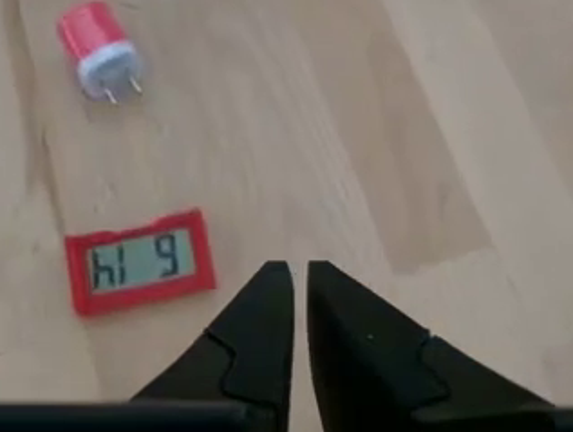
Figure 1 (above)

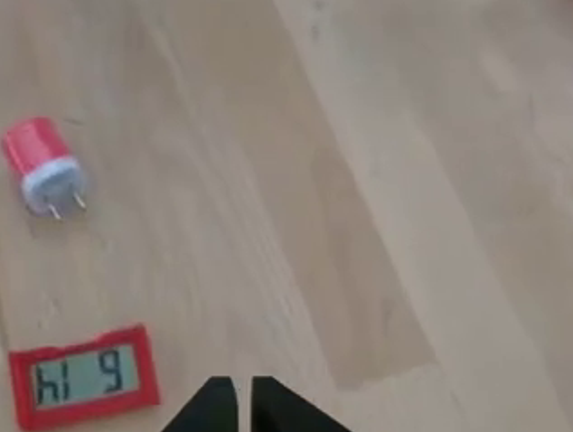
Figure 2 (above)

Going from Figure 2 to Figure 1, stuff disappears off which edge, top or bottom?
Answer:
Top.
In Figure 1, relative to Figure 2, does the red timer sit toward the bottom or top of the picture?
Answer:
Top.
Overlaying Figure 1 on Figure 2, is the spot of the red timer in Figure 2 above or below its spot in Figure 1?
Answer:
Below.
